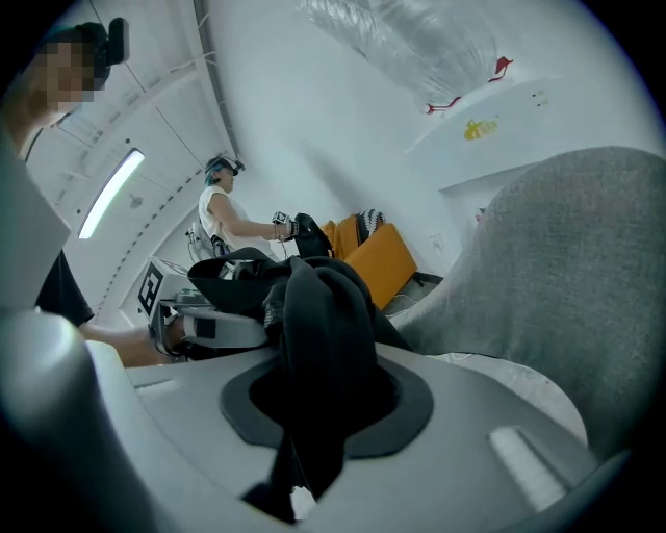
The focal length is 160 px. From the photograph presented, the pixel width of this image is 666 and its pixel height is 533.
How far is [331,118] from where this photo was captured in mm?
606

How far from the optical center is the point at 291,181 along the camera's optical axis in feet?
5.016

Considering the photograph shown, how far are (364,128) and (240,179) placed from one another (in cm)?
267.4

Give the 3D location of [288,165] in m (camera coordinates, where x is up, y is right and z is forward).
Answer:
(0.903, -0.389, 1.298)

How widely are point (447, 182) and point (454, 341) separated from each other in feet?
0.893

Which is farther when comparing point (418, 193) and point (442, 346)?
point (418, 193)

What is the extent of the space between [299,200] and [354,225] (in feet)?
3.333

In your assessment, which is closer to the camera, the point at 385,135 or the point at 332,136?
the point at 385,135

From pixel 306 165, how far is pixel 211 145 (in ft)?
7.097

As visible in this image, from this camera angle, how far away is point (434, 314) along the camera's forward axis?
7.71 inches

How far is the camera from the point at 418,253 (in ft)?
2.840

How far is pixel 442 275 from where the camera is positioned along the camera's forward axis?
0.814 meters

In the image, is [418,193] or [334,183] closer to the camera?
[418,193]

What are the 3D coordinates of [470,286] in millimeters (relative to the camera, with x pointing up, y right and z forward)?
(-29, 169, 153)

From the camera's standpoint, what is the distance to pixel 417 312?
0.695ft

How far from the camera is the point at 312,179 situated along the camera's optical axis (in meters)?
1.187

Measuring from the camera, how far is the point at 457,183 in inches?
8.45
